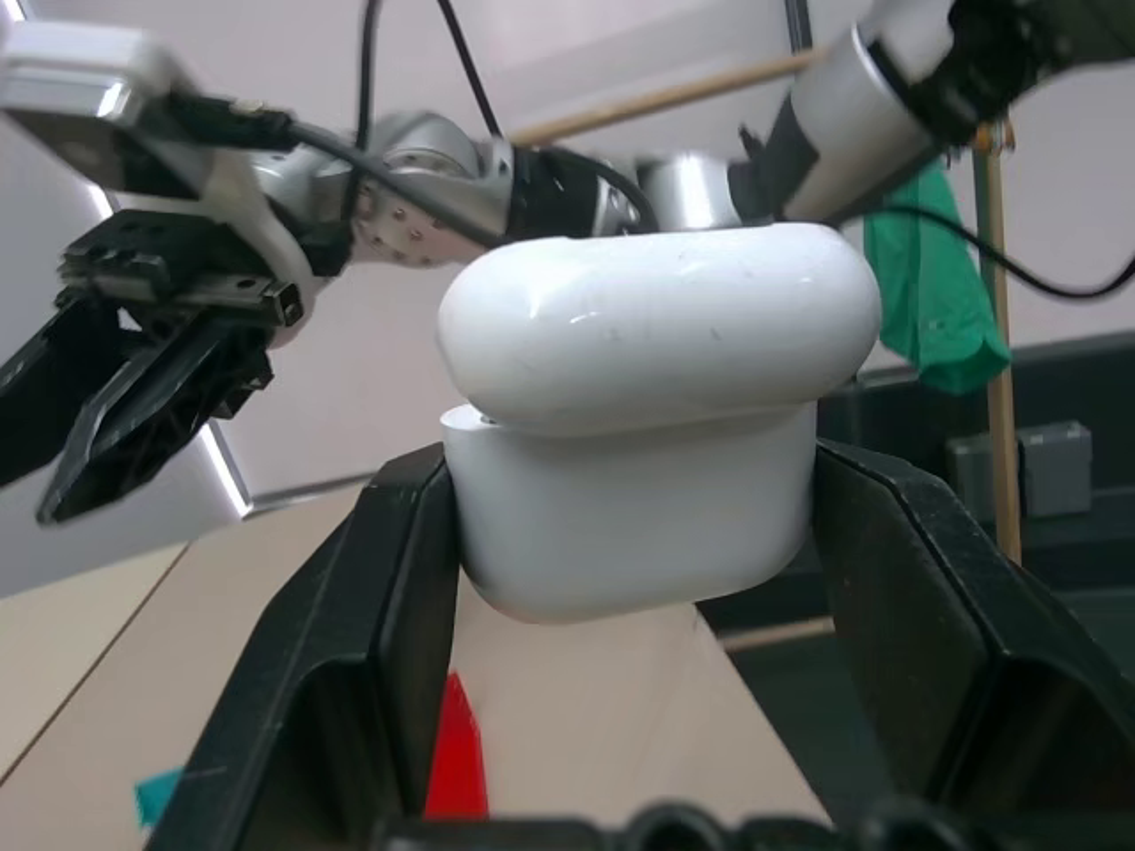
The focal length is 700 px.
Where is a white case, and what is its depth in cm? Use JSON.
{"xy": [648, 417], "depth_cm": 7.7}
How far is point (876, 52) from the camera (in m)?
0.260
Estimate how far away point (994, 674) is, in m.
0.059
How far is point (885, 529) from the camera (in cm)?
7.4
